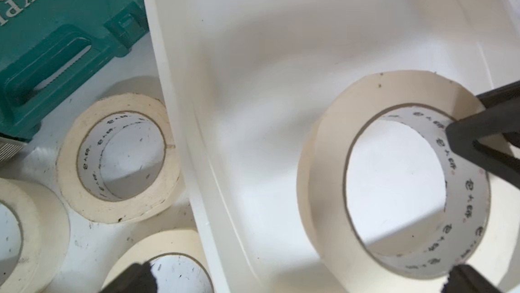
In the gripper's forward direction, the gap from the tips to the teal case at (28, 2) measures 0.254 m.
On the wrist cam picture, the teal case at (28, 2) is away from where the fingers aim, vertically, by 0.038 m up.
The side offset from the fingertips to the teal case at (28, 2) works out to 0.273 m to the left.
